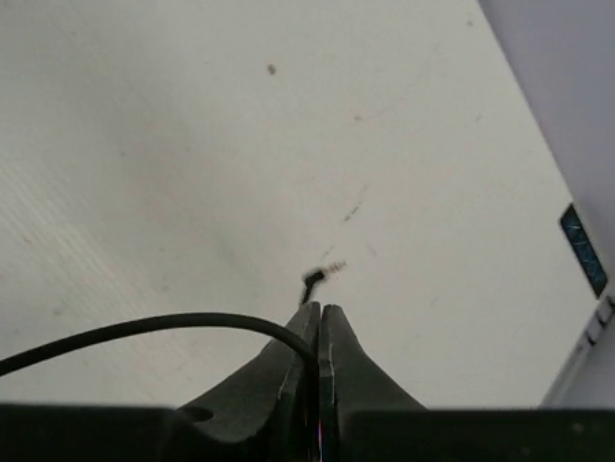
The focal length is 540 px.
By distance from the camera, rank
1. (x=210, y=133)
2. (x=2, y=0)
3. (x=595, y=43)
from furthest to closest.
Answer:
(x=595, y=43)
(x=210, y=133)
(x=2, y=0)

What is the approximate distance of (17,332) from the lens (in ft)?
0.912

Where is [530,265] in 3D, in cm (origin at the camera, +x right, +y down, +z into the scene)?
(21.0, 3.2, 49.1)

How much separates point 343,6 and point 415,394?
29.6cm

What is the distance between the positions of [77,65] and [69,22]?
2.3 centimetres

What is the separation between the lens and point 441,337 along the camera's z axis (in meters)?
0.428

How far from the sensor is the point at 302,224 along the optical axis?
367mm

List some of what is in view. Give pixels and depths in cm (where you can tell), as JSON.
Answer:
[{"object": "cable", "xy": [111, 335]}, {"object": "blue label", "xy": [585, 252], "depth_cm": 53.9}]

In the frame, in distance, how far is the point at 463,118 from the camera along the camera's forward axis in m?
0.453

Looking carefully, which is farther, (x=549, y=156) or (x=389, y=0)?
(x=549, y=156)

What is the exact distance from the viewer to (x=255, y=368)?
9.8cm

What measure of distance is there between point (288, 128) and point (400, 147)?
98mm

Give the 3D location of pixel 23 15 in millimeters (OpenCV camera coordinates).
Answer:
(-145, -110, 290)

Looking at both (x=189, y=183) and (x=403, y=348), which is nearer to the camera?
(x=189, y=183)

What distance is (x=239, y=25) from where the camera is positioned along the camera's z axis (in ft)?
1.154

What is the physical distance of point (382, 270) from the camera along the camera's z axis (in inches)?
15.77

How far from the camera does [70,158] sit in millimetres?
296

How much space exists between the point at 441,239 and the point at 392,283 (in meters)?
0.063
